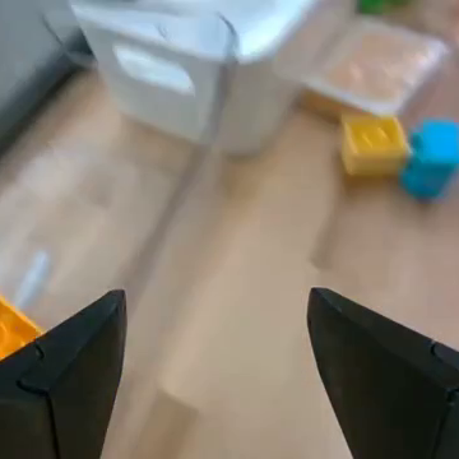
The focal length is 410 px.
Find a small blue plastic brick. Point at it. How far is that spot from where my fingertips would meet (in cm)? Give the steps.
Where the fingertips would meet: at (220, 305), depth ≈ 11.0 cm
Small blue plastic brick: at (437, 142), depth ≈ 22.6 cm
Ahead = object depth - fingertip depth = 22.6 - 11.0 = 11.6 cm
Right of the fingertips ≈ 13.1 cm
Down from the fingertips ≈ -6.9 cm
Total distance = √(ahead² + right² + down²) = √(11.6² + 13.1² + (-6.9)²) = 18.8 cm
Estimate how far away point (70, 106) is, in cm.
33.2
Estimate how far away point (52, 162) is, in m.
0.301
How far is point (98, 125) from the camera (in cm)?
31.6
